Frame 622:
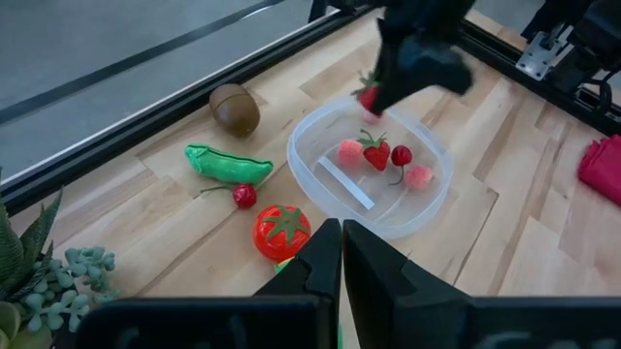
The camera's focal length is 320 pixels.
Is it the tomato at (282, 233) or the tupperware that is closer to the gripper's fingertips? tomato
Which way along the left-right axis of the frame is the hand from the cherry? right
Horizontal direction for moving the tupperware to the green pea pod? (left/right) left
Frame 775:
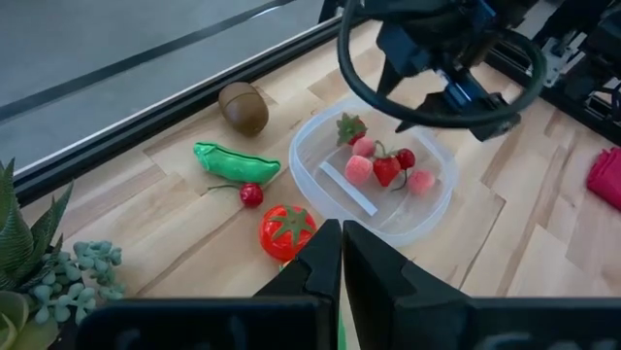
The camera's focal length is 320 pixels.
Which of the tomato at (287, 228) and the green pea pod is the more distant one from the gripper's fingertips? green pea pod
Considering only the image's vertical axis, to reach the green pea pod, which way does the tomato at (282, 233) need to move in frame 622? up
